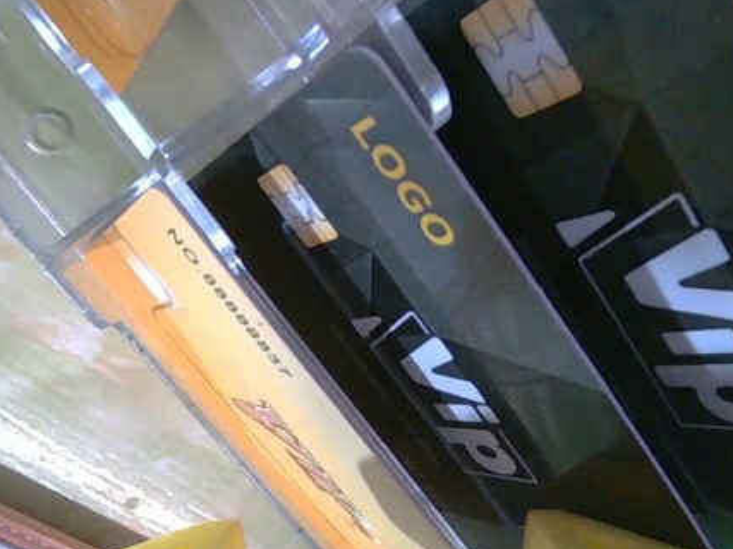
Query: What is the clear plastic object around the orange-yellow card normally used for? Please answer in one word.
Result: Holding
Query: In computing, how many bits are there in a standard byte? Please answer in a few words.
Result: Eight bits
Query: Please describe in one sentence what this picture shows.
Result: The picture shows a close, tilted view of black cards marked "VIP" and an orange-yellow card with a printed number, alongside a clear plastic holder.
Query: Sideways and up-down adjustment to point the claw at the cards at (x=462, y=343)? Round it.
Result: 1 centimetre right; 3 centimetres up
